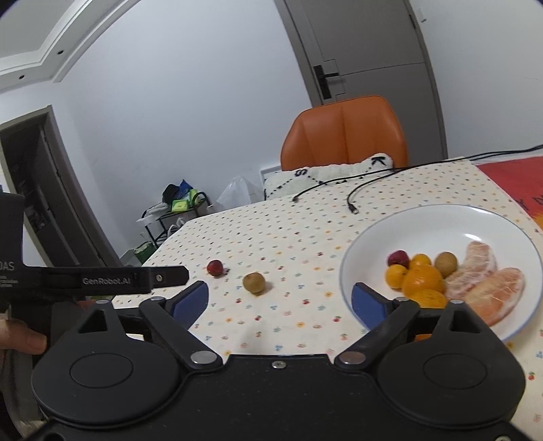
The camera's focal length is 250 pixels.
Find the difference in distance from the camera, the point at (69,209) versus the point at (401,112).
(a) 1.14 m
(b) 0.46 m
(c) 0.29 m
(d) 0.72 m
d
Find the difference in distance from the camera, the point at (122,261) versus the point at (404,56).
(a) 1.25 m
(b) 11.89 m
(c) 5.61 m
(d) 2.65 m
a
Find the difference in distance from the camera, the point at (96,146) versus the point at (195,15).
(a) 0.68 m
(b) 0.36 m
a
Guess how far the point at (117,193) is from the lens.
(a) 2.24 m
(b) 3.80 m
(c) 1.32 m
a
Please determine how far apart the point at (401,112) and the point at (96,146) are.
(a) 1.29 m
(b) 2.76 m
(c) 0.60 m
b
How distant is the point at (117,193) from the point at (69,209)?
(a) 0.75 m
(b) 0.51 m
a
